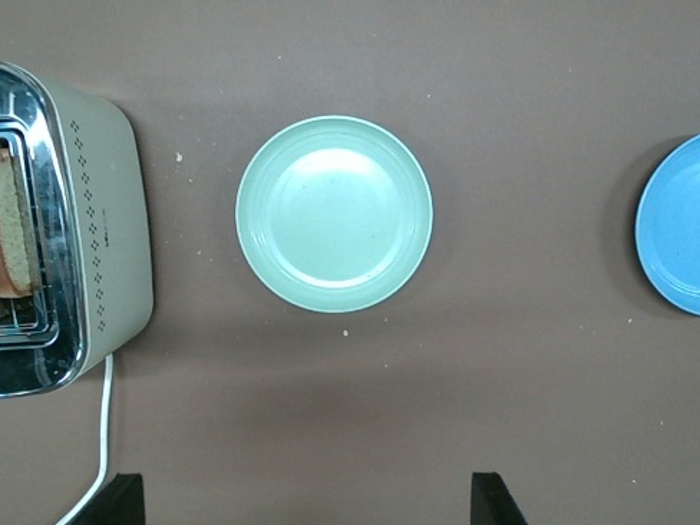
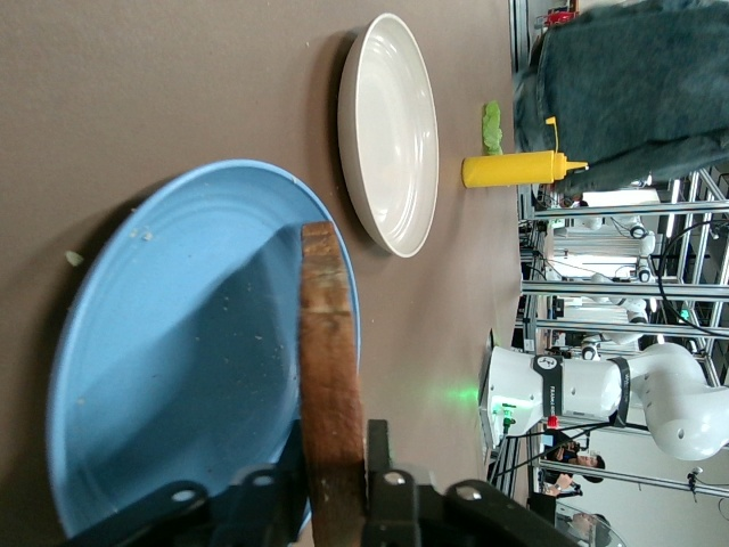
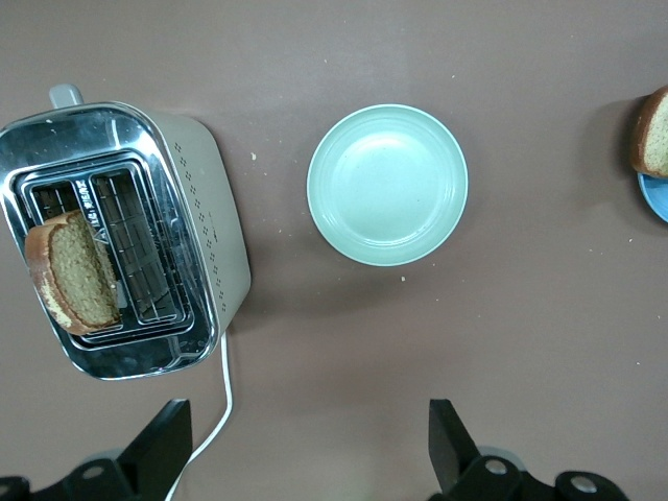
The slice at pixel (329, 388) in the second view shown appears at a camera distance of thirteen centimetres.
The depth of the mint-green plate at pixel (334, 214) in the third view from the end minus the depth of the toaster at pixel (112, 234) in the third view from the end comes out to ten centimetres.
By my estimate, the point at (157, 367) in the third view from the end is sixty-one centimetres from the camera.
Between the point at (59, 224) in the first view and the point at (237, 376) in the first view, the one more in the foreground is the point at (59, 224) in the first view.
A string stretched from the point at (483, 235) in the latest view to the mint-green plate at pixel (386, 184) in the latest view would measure fifteen centimetres.
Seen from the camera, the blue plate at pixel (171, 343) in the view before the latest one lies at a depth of nineteen centimetres.
